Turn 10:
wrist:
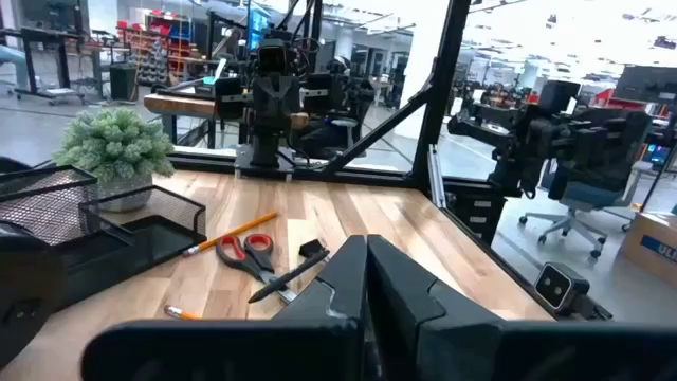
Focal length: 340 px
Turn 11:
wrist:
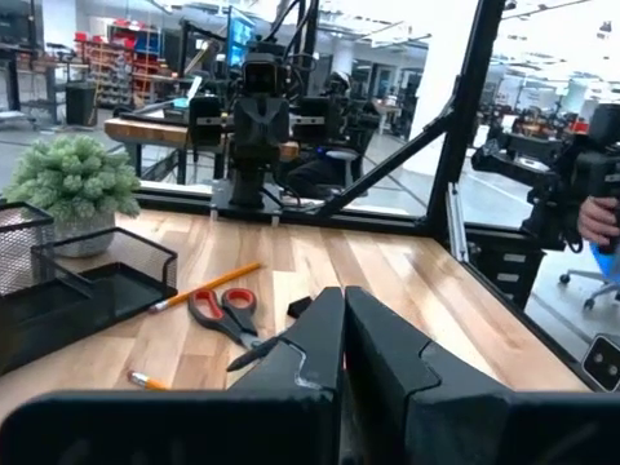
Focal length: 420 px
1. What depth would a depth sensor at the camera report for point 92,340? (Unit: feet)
1.2 feet
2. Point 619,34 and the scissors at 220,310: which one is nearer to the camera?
the scissors at 220,310
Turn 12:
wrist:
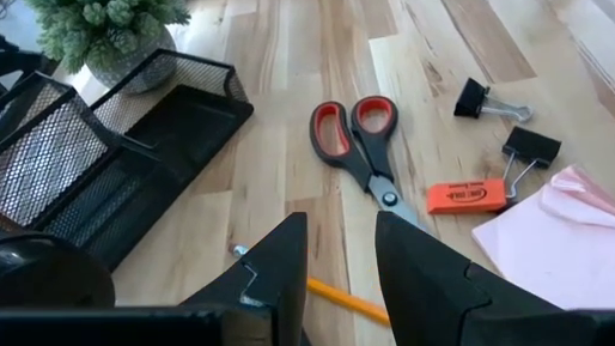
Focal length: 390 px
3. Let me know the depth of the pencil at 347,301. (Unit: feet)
0.8 feet
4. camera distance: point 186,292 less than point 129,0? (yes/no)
yes
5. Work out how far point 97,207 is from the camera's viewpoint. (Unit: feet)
1.0 feet
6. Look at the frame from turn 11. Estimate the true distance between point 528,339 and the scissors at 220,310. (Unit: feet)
1.2 feet
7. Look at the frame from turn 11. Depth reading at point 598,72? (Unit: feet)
14.9 feet
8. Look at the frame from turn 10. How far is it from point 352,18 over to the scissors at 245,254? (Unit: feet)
15.1 feet
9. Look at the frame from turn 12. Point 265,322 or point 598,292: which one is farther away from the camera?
point 598,292
